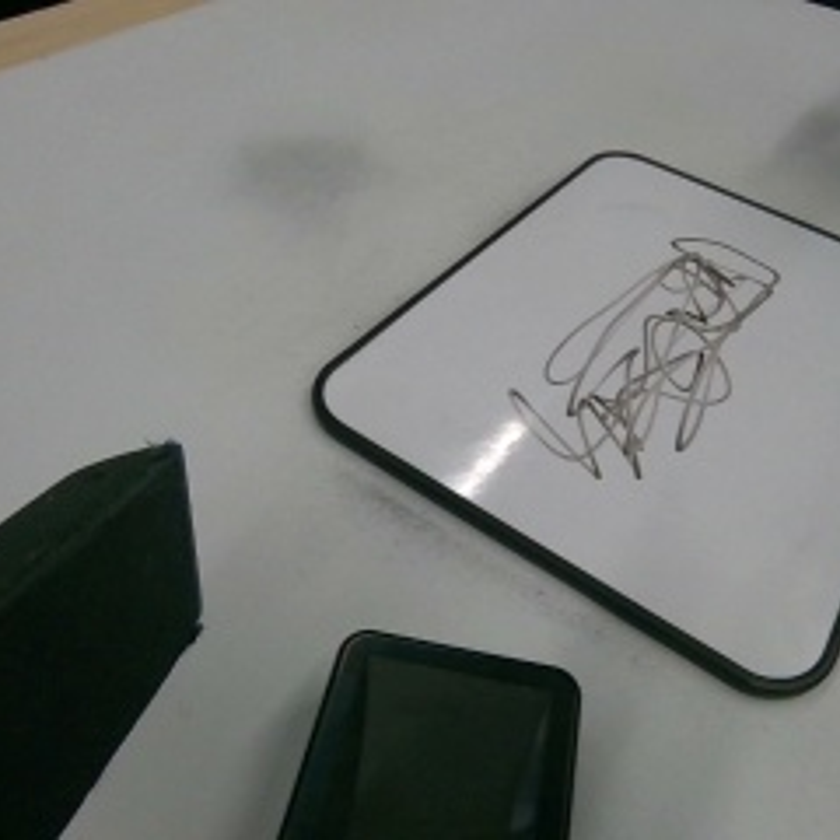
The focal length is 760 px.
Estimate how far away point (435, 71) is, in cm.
38.9
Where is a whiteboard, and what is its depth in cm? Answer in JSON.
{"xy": [810, 491], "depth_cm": 22.0}
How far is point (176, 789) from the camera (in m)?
0.156
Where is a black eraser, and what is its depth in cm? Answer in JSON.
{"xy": [435, 736], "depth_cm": 13.9}
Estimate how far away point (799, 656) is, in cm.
18.5
